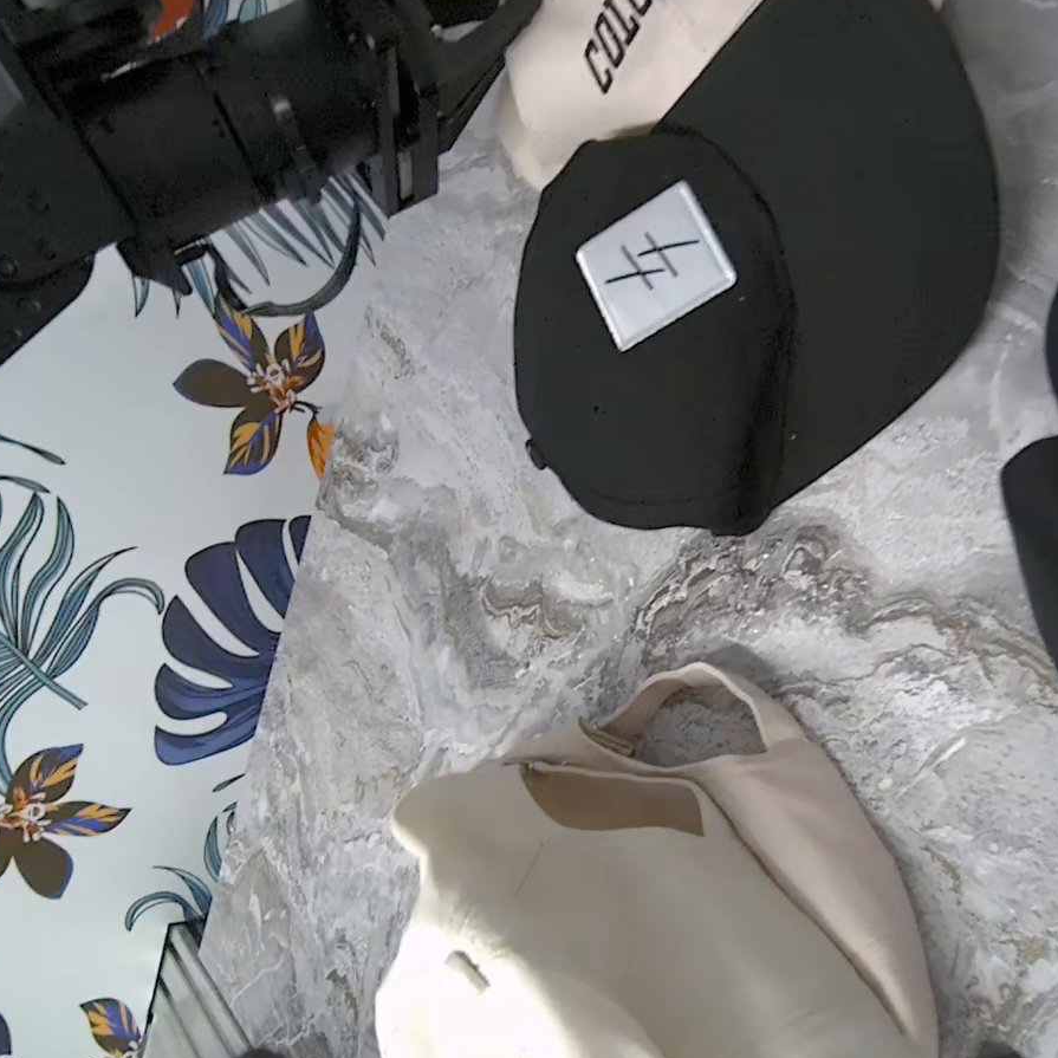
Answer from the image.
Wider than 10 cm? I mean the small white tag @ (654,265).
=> No
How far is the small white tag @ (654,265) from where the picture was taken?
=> 306 mm
